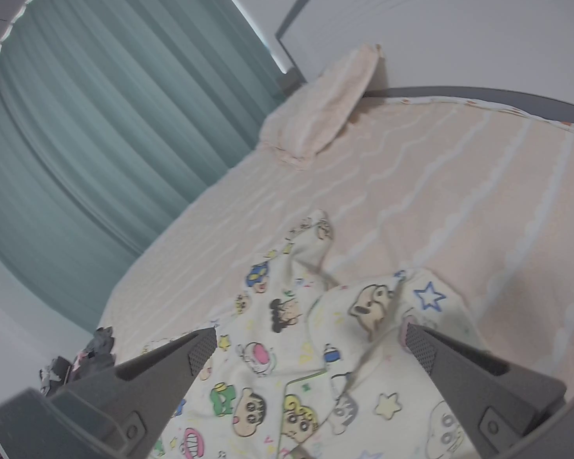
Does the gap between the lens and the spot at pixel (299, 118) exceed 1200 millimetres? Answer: No
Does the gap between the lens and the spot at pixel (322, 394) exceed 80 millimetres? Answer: Yes
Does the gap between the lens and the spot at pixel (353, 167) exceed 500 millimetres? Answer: No
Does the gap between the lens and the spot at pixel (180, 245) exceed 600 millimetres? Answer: Yes
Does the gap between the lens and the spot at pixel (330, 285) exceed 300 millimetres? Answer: No
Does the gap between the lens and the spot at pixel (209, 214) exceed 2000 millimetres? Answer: No
